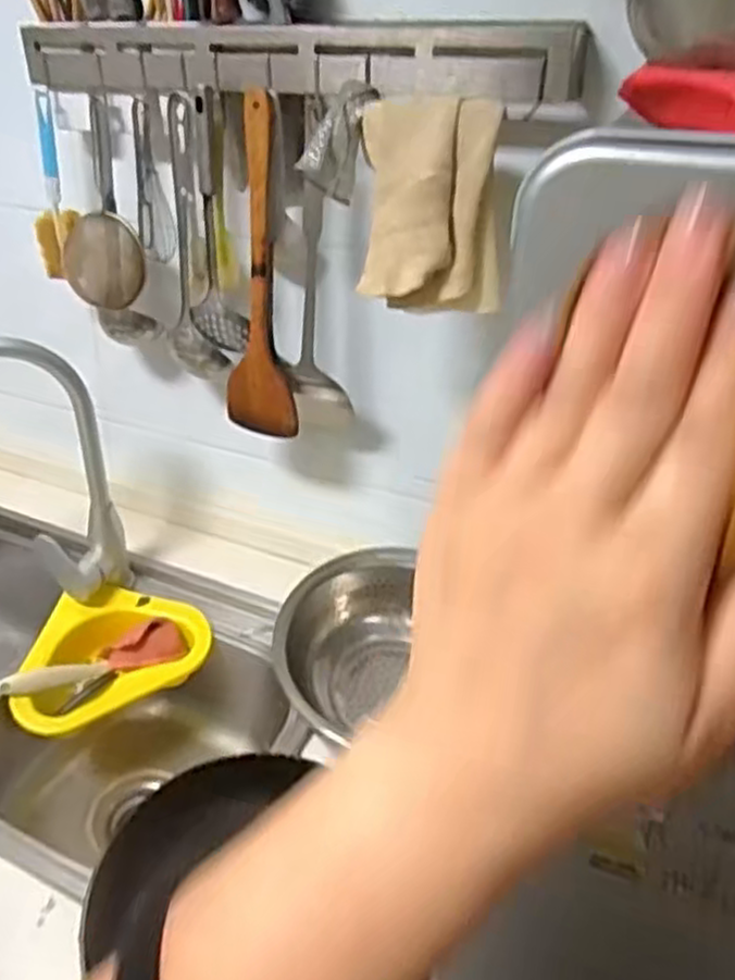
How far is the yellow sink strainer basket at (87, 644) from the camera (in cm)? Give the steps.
Opposite edges: (7, 707), (207, 619)
True size ≈ 25.5 cm
Size in pixels = √((207 − 7)² + (707 − 619)²) = 219 px
Focal length ≈ 790 px
Depth = focal length × true size / size in pixels = 790 × 25.5 / 219 = 92.0 cm
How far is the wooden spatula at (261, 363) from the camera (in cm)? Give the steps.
Opposite edges: (263, 90), (261, 435)
True size ≈ 36.5 cm
Size in pixels = √((263 − 261)² + (435 − 90)²) = 345 px
Depth = focal length × true size / size in pixels = 790 × 36.5 / 345 = 83.6 cm
